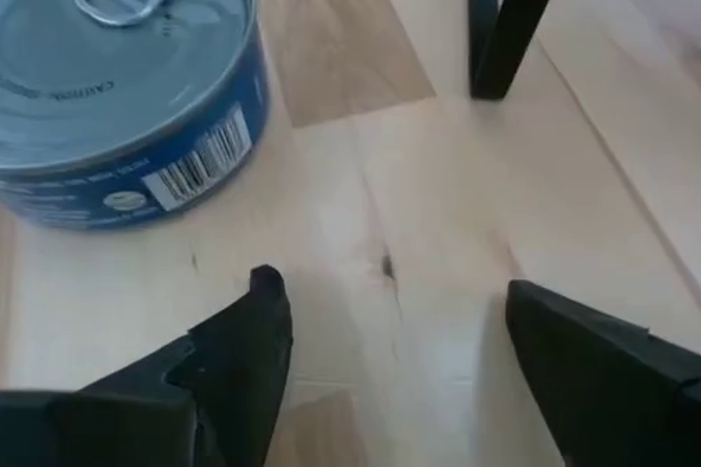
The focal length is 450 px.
The can is located 7.8 centimeters from the end effector's fingertips.
